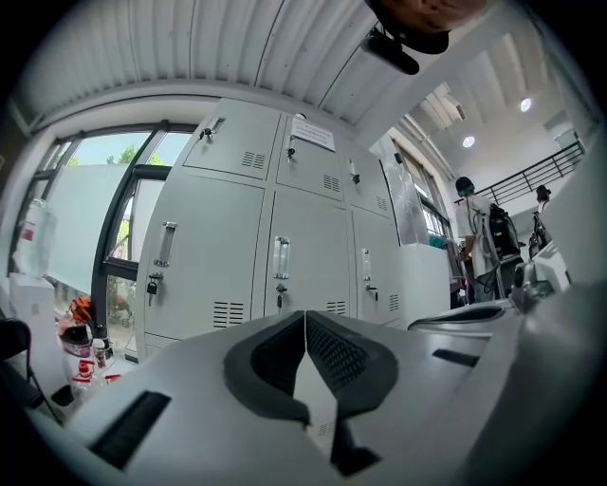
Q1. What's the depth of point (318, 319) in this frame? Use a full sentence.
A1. In this image, the depth of point (318, 319) is roughly 0.088 metres.

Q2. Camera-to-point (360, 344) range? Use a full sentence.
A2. Point (360, 344) is at a depth of 0.054 metres.

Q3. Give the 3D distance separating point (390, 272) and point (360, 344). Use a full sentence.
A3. Point (390, 272) and point (360, 344) are 0.541 metres apart.

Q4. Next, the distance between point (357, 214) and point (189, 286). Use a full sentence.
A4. The 3D distance between point (357, 214) and point (189, 286) comes to 0.544 metres.

